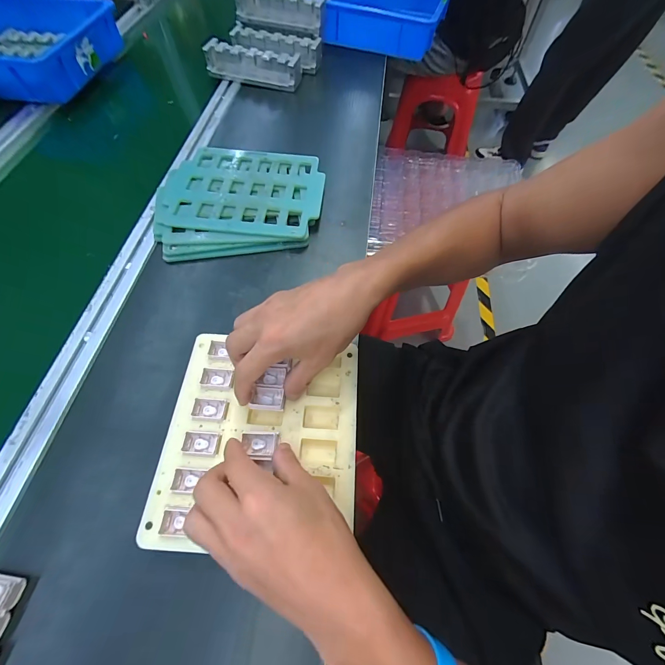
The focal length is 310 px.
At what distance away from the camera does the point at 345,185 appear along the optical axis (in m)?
0.495

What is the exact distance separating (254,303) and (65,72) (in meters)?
0.638

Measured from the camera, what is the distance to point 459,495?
1.079ft

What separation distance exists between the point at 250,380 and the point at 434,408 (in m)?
0.248

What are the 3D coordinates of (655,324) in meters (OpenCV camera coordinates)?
(0.181, -0.004, 0.175)

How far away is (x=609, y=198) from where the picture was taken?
238 mm

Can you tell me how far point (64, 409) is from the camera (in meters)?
0.323

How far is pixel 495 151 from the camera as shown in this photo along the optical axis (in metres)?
1.634

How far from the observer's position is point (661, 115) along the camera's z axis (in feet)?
0.654

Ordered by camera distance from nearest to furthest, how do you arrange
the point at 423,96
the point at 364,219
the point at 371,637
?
the point at 371,637 < the point at 364,219 < the point at 423,96

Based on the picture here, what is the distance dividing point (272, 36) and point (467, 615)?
1.026 meters

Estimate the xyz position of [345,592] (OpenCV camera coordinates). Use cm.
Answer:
(0.8, 15.5, 18.7)

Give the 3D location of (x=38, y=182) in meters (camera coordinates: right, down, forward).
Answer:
(-0.681, -0.347, 0.725)

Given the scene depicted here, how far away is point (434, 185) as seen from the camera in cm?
85.0

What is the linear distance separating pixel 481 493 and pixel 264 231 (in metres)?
0.401

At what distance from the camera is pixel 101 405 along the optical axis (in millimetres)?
325

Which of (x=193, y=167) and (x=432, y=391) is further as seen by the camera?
(x=193, y=167)

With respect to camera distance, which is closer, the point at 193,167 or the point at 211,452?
the point at 211,452

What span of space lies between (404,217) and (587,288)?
616 millimetres

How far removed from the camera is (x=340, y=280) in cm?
26.9

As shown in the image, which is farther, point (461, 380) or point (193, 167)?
point (193, 167)

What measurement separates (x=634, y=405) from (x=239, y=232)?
432 millimetres

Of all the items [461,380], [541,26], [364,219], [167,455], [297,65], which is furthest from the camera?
[541,26]
